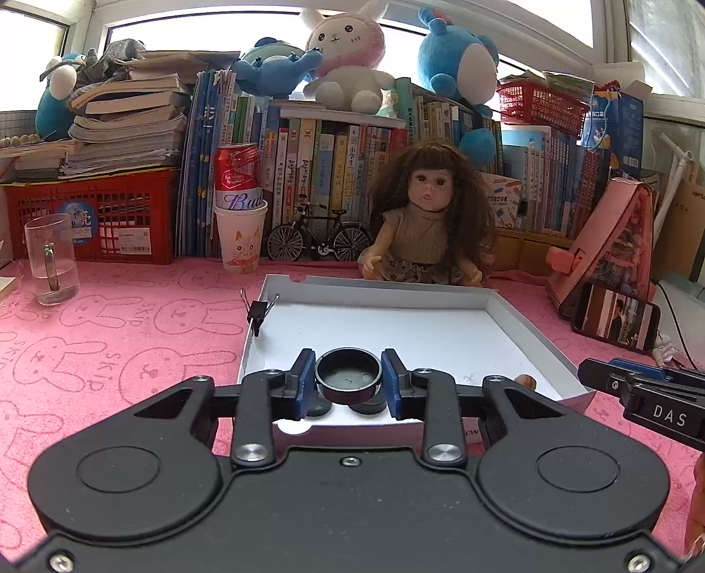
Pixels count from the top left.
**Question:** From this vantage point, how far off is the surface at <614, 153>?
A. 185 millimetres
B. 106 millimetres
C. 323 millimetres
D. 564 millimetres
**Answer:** D. 564 millimetres

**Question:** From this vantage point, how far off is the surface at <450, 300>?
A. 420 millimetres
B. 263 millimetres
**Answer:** A. 420 millimetres

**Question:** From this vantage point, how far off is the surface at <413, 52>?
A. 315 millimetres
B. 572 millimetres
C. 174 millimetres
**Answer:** B. 572 millimetres

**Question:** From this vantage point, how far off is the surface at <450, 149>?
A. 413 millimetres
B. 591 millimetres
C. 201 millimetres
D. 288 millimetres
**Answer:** A. 413 millimetres

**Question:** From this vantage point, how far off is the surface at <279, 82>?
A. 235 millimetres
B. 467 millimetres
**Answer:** B. 467 millimetres

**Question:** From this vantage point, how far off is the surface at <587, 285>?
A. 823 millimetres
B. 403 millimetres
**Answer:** B. 403 millimetres

